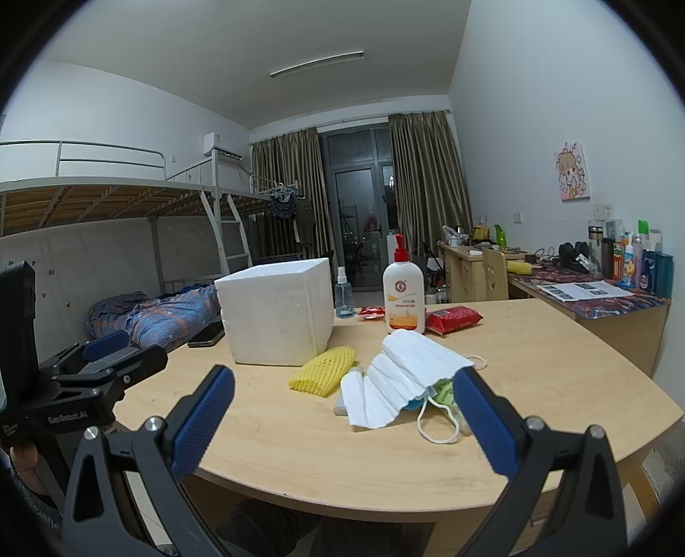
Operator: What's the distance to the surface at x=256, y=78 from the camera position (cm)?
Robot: Approximately 232.5 centimeters.
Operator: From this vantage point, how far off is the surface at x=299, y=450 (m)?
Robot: Looks like 0.230 meters.
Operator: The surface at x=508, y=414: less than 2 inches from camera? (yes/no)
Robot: No.
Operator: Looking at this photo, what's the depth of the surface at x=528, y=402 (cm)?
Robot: That's 23.9 centimeters.
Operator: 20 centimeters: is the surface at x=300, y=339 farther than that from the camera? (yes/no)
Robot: Yes.
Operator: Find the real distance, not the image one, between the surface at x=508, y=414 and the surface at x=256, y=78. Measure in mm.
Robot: 3694 millimeters
